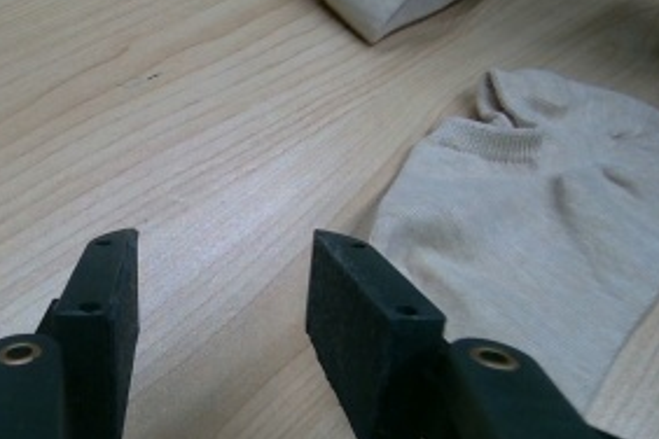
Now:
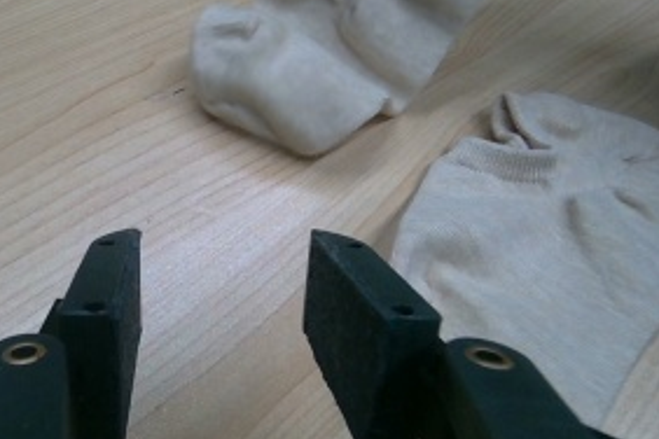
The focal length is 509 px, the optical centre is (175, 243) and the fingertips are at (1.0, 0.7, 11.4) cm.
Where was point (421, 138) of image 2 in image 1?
[404, 120]
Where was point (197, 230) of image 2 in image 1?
[170, 219]
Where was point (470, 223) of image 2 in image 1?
[452, 205]
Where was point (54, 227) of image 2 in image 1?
[23, 219]
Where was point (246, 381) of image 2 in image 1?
[219, 375]
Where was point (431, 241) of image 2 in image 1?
[410, 225]
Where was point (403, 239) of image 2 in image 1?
[381, 223]
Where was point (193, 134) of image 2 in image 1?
[168, 120]
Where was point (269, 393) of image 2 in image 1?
[243, 387]
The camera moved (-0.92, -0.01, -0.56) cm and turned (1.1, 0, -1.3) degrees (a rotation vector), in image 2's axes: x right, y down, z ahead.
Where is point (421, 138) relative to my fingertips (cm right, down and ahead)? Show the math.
Match in image 1: (404, 120)
Lens distortion: small, but there's too little parallax to triangulate reliably
Depth by eye ≈ 20.8 cm
Right of the camera = (x - centre x) · depth / focal length = (421 - 175) · 20.8 / 509 = 10.1 cm
Down from the camera = (y - centre y) · depth / focal length = (138 - 243) · 20.8 / 509 = -4.3 cm
From the fingertips = (right, down, depth) - fingertips = (10.1, -4.3, 20.8) - (1.0, 0.7, 11.4) = (9.1, -5.0, 9.4) cm
Between the fingers? no
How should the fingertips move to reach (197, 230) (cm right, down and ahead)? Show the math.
Match in image 1: (170, 219)
Lens distortion: small
With the camera's turn undone = (170, 219) rotated by (-1.1, 0, 1.3) degrees = (170, 229)
Parallax in x = 170 - 197 = -27 px
Pixels from centre = 170 - 175 = -5 px
Depth = (focal length · move right - pixels from centre · move ahead) / parallax = (509 · (-0.92) - (-5) · (-0.56)) / (-27) = (-468.28 - 2.8) / (-27) = -471.08 / (-27) = 17.4 cm
Right of the camera = (x - centre x) · depth / focal length = (197 - 175) · 17.4 / 509 = 0.8 cm
Down from the camera = (y - centre y) · depth / focal length = (230 - 243) · 17.4 / 509 = -0.4 cm
From the fingertips = (right, down, depth) - fingertips = (0.8, -0.4, 17.4) - (1.0, 0.7, 11.4) = (-0.2, -1.1, 6.0) cm
Between the fingers? no
